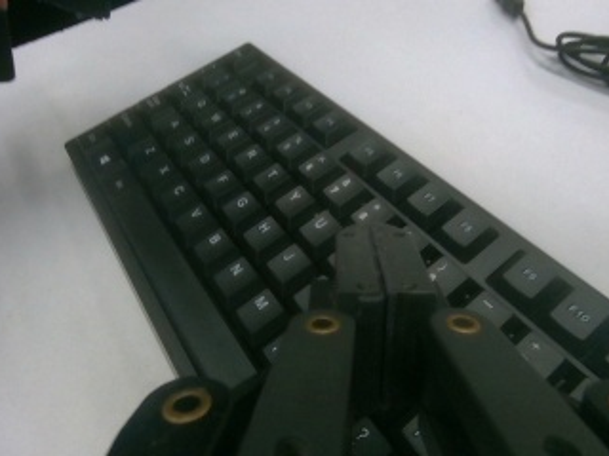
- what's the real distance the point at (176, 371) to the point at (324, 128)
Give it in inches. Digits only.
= 4.9
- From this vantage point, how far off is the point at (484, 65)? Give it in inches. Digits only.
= 9.6
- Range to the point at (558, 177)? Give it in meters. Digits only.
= 0.185
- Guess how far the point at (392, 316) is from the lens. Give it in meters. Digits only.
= 0.075
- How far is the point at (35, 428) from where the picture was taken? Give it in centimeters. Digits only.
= 16.3
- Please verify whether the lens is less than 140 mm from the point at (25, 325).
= no
